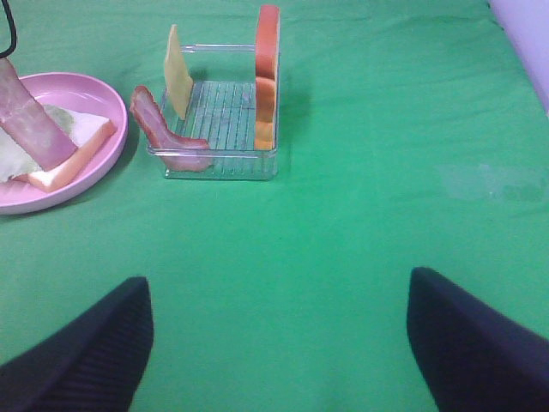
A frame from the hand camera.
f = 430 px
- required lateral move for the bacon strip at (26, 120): left
